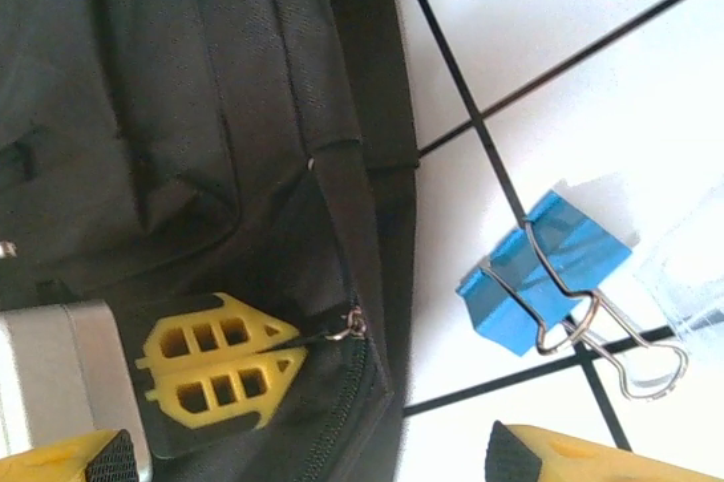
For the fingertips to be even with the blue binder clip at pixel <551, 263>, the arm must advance 0.078 m.
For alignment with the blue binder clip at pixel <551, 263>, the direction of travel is right.
